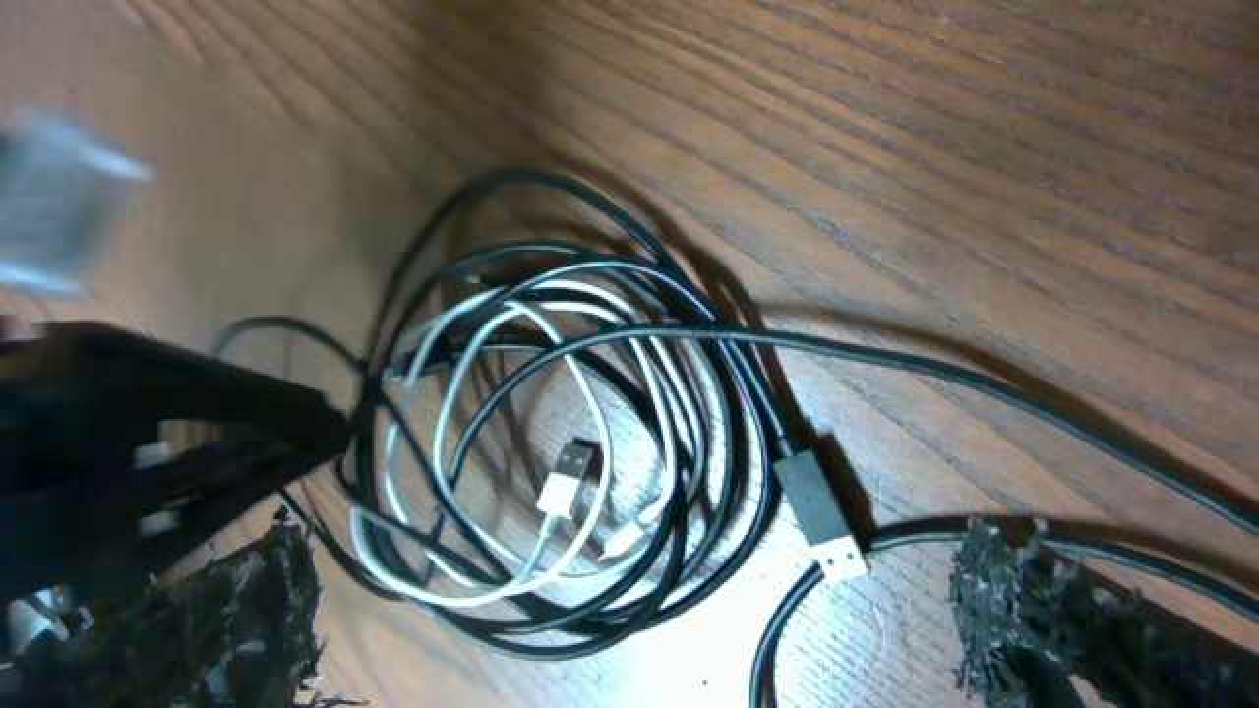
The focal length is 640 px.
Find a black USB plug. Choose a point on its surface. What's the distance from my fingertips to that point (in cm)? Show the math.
Where the fingertips would meet: pixel (622, 585), depth: about 9.5 cm
Black USB plug: pixel (815, 504), depth: about 18.6 cm
Forward = object depth - fingertip depth = 18.6 - 9.5 = 9.1 cm
Right of the fingertips: about 5.6 cm
Down from the fingertips: about 1.0 cm
Distance = sqrt(forward^2 + right^2 + down^2) = sqrt(9.1^2 + 5.6^2 + 1.0^2) = 10.7 cm
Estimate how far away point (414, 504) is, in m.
0.291
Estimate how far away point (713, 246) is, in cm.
20.0
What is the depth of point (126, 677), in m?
0.062
